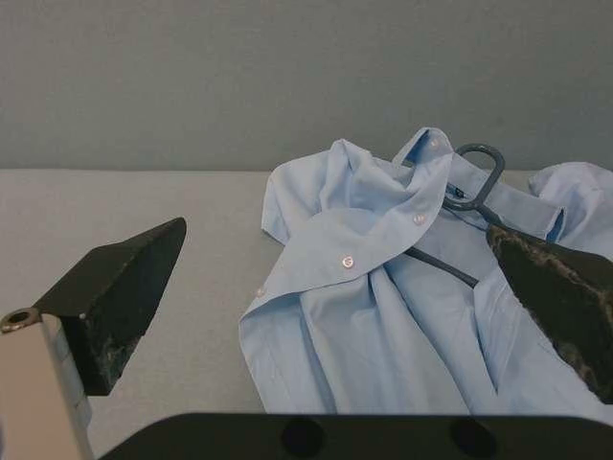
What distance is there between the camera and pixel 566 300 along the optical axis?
3.26 inches

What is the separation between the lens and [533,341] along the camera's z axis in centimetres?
32.6

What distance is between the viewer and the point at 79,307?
0.235ft

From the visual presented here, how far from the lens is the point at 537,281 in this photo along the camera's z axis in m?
0.09

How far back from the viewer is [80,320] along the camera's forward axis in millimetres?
69

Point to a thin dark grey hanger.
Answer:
(494, 173)

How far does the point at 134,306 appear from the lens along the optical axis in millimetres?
88

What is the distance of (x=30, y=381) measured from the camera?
59 mm

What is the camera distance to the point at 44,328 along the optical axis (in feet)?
0.22
